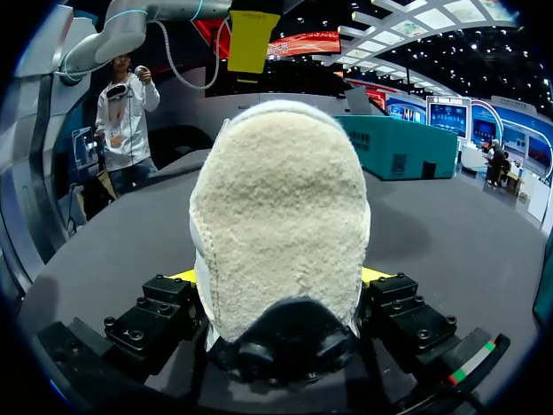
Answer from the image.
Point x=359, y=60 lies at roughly 374.8 centimeters from the camera.
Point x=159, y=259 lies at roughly 16.6 centimeters from the camera.
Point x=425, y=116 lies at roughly 386.8 centimeters from the camera.
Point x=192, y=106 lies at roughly 213.9 centimeters from the camera.
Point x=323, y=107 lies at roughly 233.7 centimeters from the camera.
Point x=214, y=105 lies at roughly 217.6 centimeters from the camera.
